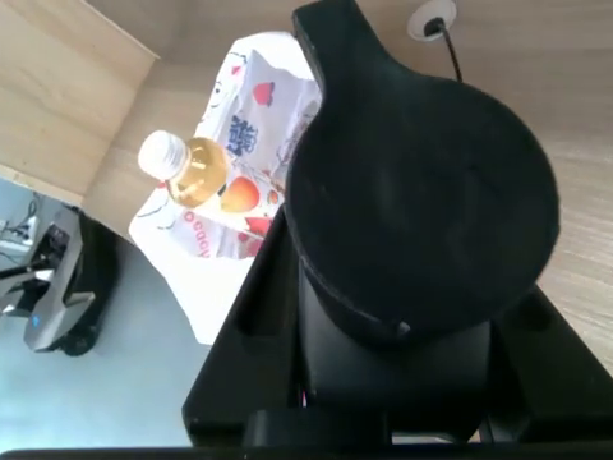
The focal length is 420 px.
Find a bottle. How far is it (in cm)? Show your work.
Location: (187, 164)
Edge pixels: (166, 181), (207, 139)
Size in the image = sqrt((207 - 166)^2 + (181 - 139)^2) = 59 px
Real size: about 5.6 cm
Distance = focal length * real size / size in the image = 420 * 5.6 / 59 = 39.9 cm
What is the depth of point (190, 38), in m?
0.791
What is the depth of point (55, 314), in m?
1.719
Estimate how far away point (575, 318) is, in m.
0.312
